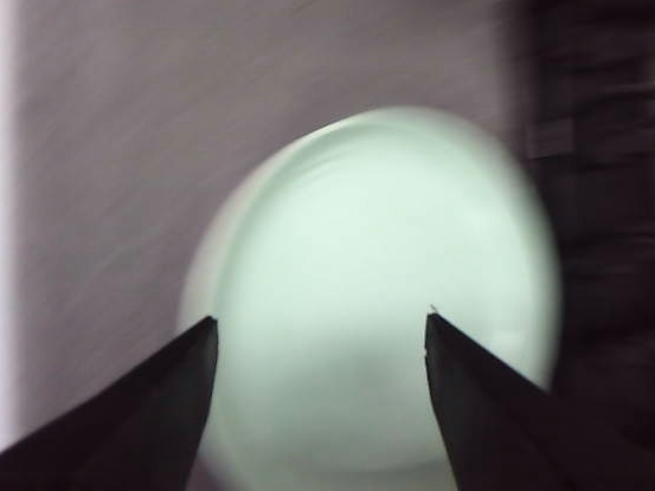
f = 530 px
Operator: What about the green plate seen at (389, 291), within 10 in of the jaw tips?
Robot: Yes
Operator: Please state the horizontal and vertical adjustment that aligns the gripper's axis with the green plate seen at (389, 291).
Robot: 1.4 in right, 3.0 in down
